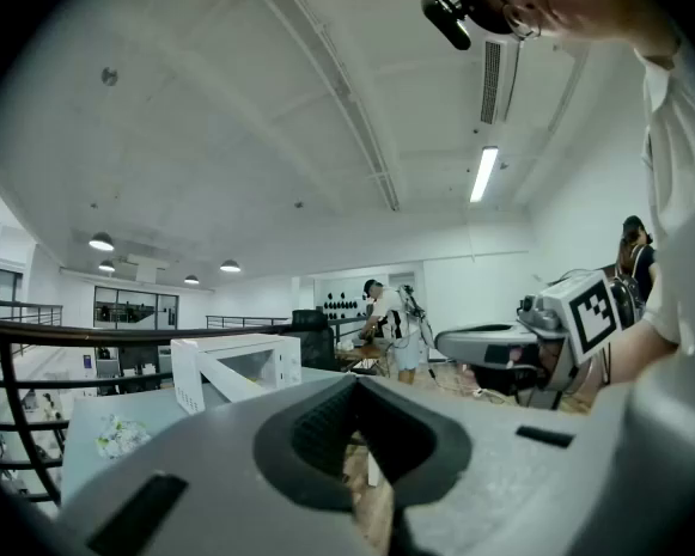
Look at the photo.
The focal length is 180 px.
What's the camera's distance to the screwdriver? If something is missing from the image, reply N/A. N/A
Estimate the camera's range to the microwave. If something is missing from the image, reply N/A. I'd say 73 centimeters.
